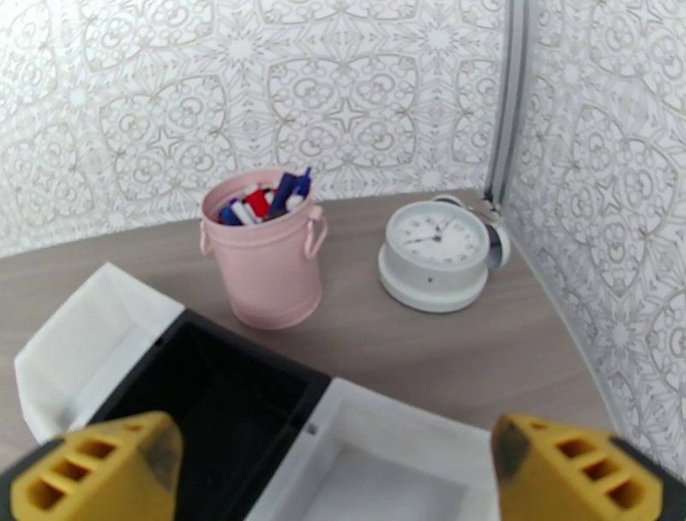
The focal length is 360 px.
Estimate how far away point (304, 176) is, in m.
0.277
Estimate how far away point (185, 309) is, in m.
0.238
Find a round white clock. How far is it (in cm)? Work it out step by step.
Location: (439, 252)
Edges: (386, 225), (485, 283)
Apparent size = √((485 − 386)² + (283 − 225)²) = 115 px
Actual size ≈ 11.2 cm
Distance = focal length × actual size ÷ apparent size = 360 × 11.2 ÷ 115 = 35.1 cm
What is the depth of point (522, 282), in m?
0.350
